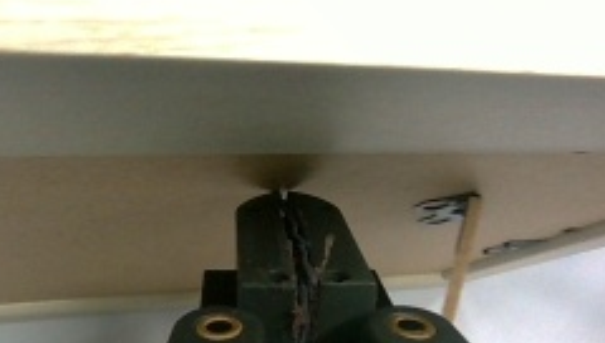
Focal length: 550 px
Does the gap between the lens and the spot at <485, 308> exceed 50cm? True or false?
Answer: false
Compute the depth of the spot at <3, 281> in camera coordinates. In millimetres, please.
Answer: about 168mm
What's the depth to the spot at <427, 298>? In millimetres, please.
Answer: about 263mm
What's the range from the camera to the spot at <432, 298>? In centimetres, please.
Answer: about 26.3cm
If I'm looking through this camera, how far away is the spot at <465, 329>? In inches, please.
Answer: about 10.6in
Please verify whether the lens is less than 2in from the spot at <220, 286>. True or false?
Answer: false
